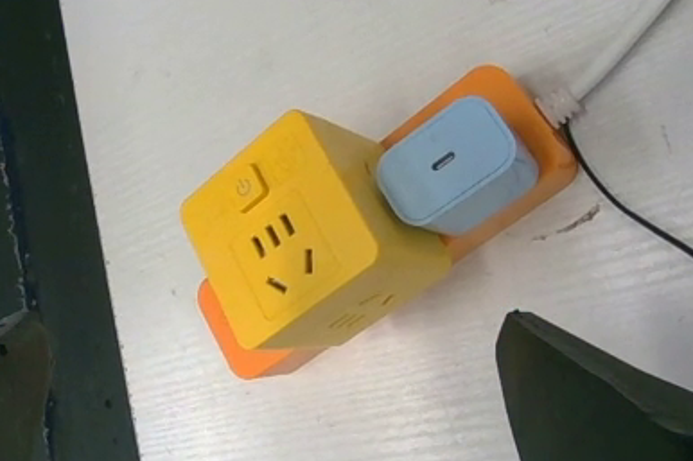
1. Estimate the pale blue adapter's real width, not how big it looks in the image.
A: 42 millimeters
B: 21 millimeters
A: 42 millimeters
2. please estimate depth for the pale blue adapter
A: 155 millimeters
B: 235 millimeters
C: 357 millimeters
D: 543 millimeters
B: 235 millimeters
